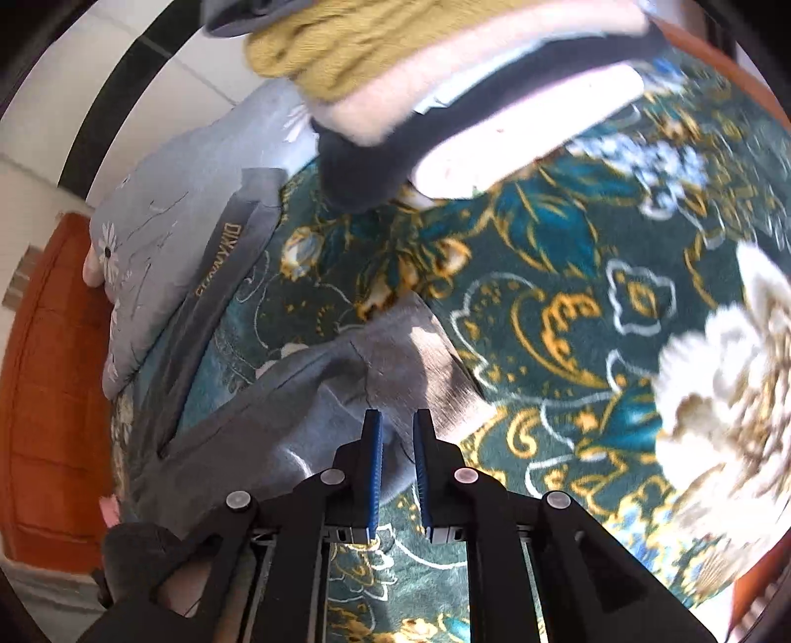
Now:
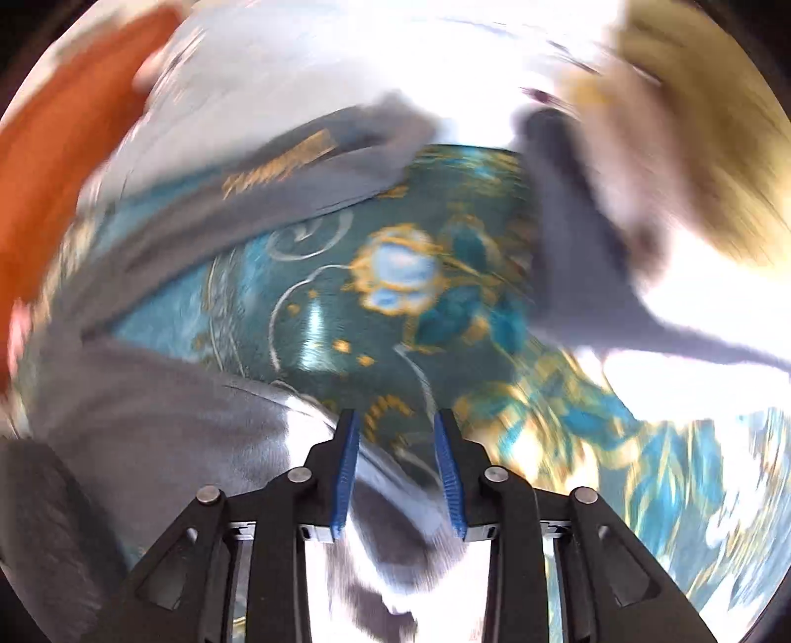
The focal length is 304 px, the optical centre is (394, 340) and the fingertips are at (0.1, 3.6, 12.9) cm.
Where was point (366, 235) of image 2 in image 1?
[280, 252]
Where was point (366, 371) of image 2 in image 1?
[306, 308]
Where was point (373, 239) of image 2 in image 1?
[284, 250]
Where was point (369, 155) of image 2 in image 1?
[257, 213]
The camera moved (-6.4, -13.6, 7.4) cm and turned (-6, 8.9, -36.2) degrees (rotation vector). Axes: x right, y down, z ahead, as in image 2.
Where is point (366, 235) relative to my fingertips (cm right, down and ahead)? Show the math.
In image 1: (280, 252)
Lens distortion: too large to triangulate
Depth by eye ≈ 23.8 cm
Right of the camera ≈ -2.3 cm
Down from the camera ≈ -8.7 cm
Offset = (right, down, depth) − fingertips = (-2.3, -8.7, 23.8) − (0.1, 3.6, 12.9) = (-2.4, -12.3, 10.9) cm
Between the fingers? no
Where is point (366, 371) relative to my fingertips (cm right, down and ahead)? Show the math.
In image 1: (306, 308)
Lens distortion: small
Corrected for the turn = (306, 308) rotated by (6, -8.9, 36.2) degrees = (302, 210)
Parallax in y = 210 − 371 = -161 px
Pixels from centre = 210 − 340 = -130 px
Depth = (focal length × move down − pixels from centre × move ahead) / parallax = (304 × (-13.6) − (-130) × 7.4) / (-161) = (-4134.4 − (-962)) / (-161) = -3172.4 / (-161) = 19.7 cm
Right of the camera = (x − centre x) × depth / focal length = (366 − 394) × 19.7 / 304 = -1.8 cm
Down from the camera = (y − centre y) × depth / focal length = (371 − 340) × 19.7 / 304 = 2.0 cm
Offset = (right, down, depth) − fingertips = (-1.8, 2.0, 19.7) − (0.1, 3.6, 12.9) = (-1.9, -1.6, 6.8) cm
Between the fingers? no
